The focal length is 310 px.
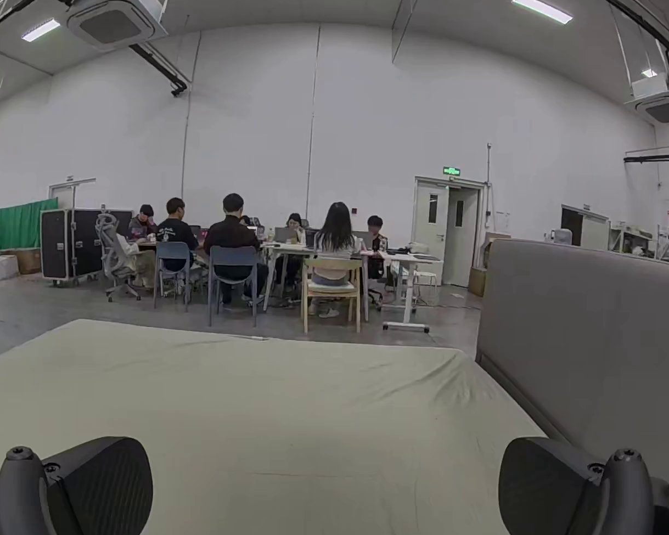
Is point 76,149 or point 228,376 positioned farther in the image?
point 76,149

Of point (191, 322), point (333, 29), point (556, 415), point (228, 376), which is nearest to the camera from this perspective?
point (556, 415)

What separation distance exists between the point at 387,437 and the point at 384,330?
2594 millimetres

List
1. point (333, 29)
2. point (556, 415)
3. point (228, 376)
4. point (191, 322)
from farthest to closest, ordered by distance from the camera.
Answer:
point (333, 29)
point (191, 322)
point (228, 376)
point (556, 415)

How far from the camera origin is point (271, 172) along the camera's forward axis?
5.779m

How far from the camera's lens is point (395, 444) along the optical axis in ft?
2.159

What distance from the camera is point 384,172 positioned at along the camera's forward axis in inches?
229.53

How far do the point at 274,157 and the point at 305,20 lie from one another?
3.197 metres

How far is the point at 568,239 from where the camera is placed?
148.30 inches

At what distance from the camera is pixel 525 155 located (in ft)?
19.088

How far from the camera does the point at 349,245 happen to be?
2803 mm

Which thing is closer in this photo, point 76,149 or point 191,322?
point 191,322

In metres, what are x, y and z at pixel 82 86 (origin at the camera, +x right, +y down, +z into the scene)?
(-6.161, -4.718, 5.276)

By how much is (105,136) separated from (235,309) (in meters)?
5.733

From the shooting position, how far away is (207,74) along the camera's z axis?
5.467 metres

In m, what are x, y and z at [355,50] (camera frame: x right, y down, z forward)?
(0.468, -4.484, 5.498)

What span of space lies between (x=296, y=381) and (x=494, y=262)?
2.893 feet

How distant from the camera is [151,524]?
347 millimetres

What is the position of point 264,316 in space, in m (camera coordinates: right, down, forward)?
(-0.782, 0.538, 3.387)

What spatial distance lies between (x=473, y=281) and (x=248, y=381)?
5.748 metres

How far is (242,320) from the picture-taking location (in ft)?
10.445

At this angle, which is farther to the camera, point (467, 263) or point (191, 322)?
point (467, 263)

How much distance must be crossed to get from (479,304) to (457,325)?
1.534 meters
